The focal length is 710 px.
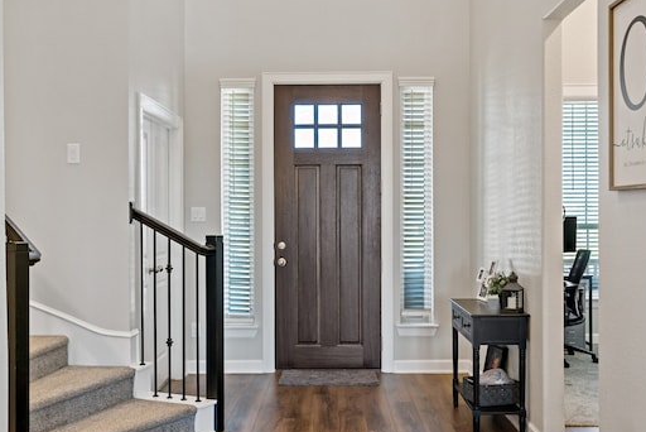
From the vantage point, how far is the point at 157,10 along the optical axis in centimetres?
477

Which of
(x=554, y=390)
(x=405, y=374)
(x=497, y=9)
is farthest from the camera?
(x=405, y=374)

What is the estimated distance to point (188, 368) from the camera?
5.58 meters

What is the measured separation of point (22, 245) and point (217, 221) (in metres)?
2.89

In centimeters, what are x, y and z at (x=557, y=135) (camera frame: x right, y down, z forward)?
(120, -41, 360)

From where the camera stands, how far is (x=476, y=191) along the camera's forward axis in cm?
532

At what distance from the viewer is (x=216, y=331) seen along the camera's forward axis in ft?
13.3

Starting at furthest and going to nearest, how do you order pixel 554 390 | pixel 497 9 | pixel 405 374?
pixel 405 374 > pixel 497 9 > pixel 554 390

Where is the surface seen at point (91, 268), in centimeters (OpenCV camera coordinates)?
(-135, 31, 413)

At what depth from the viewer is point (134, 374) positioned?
4.02m

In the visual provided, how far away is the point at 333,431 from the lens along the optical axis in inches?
158

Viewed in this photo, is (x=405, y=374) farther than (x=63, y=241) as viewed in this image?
Yes

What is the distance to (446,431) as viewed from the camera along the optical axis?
158 inches

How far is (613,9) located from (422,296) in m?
3.23

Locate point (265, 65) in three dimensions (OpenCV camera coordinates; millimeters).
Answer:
(-453, -1191, 5589)

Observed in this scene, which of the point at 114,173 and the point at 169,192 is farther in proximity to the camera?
the point at 169,192

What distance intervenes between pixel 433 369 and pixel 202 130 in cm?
262

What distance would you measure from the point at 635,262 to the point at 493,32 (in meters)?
2.56

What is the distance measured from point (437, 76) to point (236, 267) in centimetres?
219

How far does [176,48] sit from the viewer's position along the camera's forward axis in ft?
17.5

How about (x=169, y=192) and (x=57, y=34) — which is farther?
(x=169, y=192)

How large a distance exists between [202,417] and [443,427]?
1.39m

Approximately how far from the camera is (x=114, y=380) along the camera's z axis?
3.85 m
